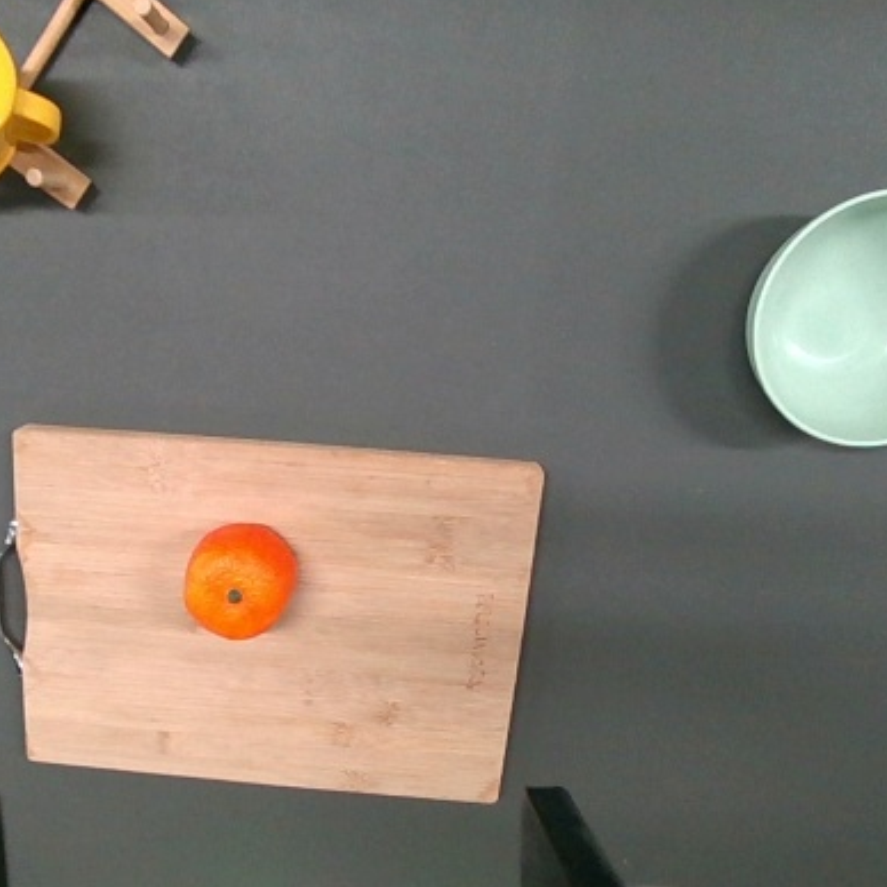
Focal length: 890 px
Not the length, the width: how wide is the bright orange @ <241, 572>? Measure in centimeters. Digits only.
6.5
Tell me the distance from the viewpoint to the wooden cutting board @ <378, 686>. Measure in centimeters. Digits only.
58.8
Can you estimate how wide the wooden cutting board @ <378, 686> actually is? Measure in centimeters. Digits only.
32.5
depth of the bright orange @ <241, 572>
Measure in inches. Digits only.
20.4
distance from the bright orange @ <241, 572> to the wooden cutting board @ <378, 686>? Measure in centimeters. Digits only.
13.7
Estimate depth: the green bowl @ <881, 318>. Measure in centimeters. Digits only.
51.0
